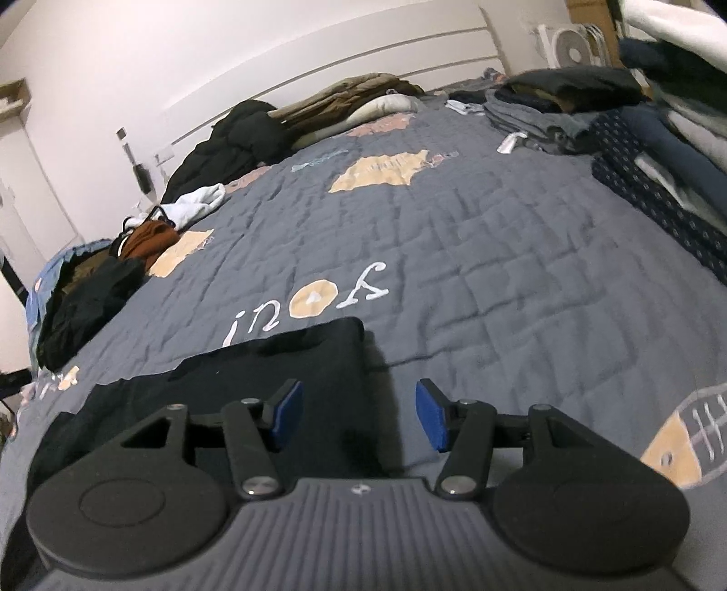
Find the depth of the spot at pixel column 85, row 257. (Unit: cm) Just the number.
95.9
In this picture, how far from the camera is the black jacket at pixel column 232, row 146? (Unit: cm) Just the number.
118.2
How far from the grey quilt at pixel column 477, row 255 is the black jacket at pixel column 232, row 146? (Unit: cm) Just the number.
122.0
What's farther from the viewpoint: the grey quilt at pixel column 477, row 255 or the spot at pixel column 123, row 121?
spot at pixel column 123, row 121
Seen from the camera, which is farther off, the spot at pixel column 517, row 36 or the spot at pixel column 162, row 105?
spot at pixel column 162, row 105
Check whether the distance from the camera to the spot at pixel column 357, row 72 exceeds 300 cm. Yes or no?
No
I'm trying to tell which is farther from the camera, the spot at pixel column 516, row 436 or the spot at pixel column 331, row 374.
spot at pixel column 331, row 374
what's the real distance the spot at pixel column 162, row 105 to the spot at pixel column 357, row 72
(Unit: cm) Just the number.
104.9
